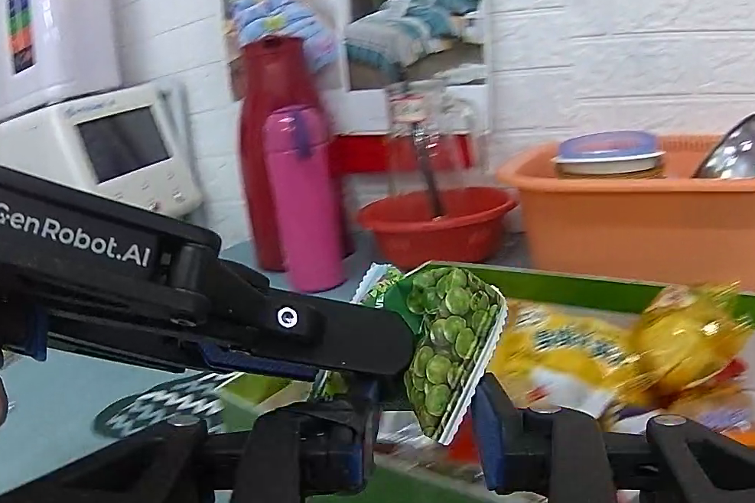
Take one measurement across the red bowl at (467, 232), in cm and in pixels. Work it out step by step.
True size ≈ 13.9 cm
Opposite edges: (374, 235), (502, 220)
Apparent size = √((502 − 374)² + (235 − 220)²) = 129 px
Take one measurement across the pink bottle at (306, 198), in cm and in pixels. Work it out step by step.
True size ≈ 6.5 cm
Opposite edges: (274, 203), (334, 194)
Apparent size = √((334 − 274)² + (203 − 194)²) = 61 px
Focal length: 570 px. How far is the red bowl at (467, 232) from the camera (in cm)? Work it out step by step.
Depth = focal length × true size ÷ apparent size = 570 × 13.9 ÷ 129 = 61.4 cm
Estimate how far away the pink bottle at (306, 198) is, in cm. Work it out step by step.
Depth = focal length × true size ÷ apparent size = 570 × 6.5 ÷ 61 = 60.7 cm
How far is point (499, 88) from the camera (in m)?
0.682
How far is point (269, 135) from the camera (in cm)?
57.0
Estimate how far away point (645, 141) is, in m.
0.512
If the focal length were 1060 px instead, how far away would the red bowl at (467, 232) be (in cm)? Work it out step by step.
Depth = focal length × true size ÷ apparent size = 1060 × 13.9 ÷ 129 = 114.2 cm
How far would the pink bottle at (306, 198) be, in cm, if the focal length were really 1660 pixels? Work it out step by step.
Depth = focal length × true size ÷ apparent size = 1660 × 6.5 ÷ 61 = 176.9 cm
